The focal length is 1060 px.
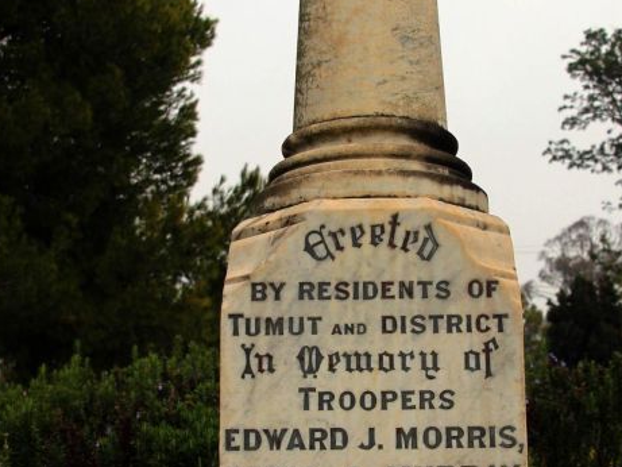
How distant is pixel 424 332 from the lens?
10.9 feet

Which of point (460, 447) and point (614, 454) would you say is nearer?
point (460, 447)

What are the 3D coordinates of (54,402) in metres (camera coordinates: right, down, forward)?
(-1.39, 0.92, 5.81)

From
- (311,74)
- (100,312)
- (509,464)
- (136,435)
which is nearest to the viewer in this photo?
(509,464)

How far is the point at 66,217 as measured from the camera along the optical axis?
44.0ft

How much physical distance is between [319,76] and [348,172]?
1.53ft

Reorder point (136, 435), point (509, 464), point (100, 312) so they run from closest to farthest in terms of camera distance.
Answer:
point (509, 464), point (136, 435), point (100, 312)

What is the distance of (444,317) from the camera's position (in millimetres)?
3318

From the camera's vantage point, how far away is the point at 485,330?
10.9ft

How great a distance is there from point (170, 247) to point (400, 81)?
10.9 meters

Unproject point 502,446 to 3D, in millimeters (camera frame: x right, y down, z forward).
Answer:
(595, 660, 3234)

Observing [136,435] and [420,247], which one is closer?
[420,247]

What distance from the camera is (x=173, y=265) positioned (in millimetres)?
14159

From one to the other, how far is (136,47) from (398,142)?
11471 millimetres

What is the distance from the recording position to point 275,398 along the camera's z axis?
130 inches

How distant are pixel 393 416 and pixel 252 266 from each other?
66 cm

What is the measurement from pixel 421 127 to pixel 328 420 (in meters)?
1.09

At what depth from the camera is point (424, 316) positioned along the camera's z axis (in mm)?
3324

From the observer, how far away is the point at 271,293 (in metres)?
3.36

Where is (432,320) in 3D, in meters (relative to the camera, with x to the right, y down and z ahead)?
(0.38, 0.28, 3.32)

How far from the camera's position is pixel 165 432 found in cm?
509

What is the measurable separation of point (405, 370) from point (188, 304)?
427 inches

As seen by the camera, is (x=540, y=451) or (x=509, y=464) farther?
(x=540, y=451)
